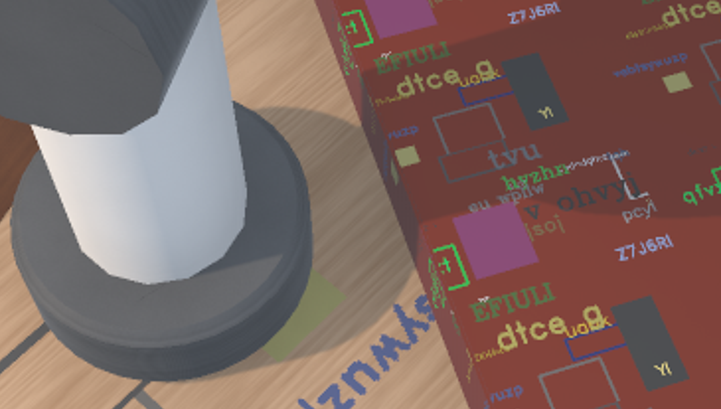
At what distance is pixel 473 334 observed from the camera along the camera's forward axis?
1.357 ft

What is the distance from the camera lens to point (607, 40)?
46.9 centimetres

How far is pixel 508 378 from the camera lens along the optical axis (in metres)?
0.406

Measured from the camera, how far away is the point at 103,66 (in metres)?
0.294

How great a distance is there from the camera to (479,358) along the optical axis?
1.344 feet

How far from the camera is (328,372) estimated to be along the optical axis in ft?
1.454

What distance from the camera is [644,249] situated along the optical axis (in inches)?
16.85
